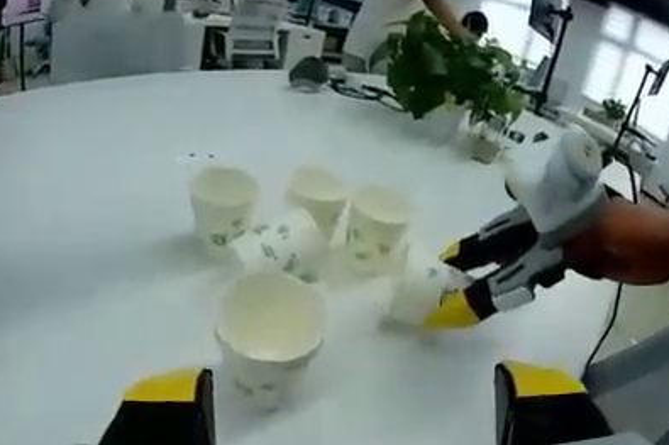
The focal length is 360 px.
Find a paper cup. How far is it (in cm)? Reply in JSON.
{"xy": [224, 192], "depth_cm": 34.5}
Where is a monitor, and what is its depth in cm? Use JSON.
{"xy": [547, 5], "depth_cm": 176.5}
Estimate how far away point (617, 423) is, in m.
0.244
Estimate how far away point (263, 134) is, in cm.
68.9
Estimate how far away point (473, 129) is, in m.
0.883
